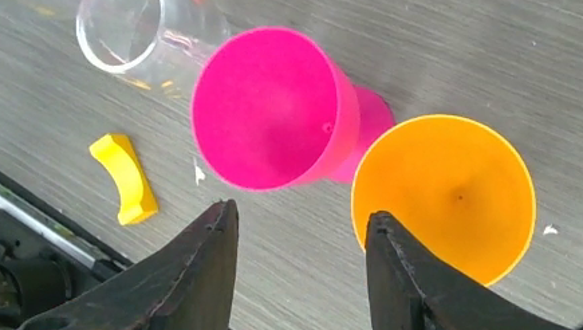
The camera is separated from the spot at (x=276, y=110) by 35.8cm.
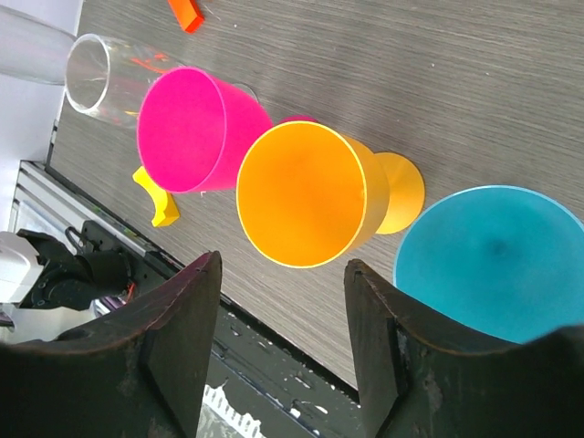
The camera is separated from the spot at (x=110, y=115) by 30.2cm.
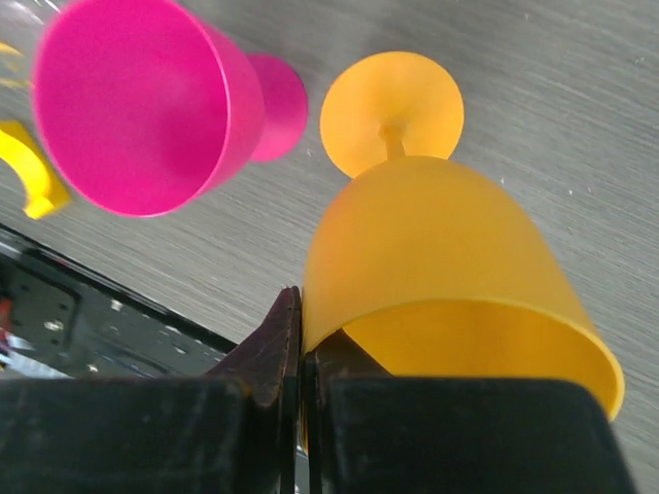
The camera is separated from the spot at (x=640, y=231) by 30.5cm.
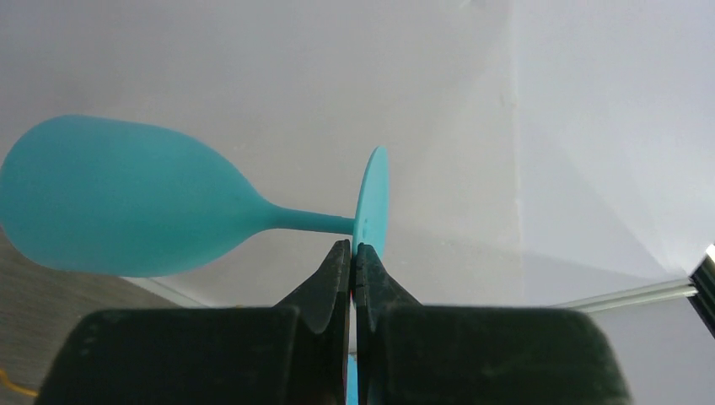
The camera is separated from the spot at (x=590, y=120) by 42.1cm.
